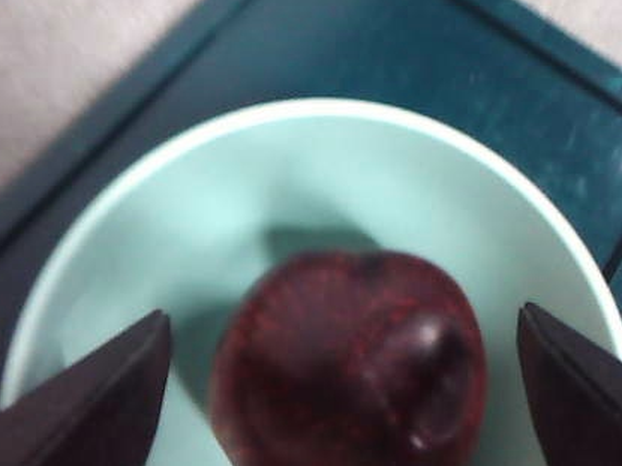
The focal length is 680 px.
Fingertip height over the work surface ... 7.2 cm.
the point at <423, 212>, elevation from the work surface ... 3.4 cm.
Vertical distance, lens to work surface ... 19.6 cm.
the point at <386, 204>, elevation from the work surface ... 3.0 cm.
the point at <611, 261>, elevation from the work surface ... 0.0 cm.
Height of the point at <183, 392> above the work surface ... 0.0 cm.
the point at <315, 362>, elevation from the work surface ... 5.8 cm.
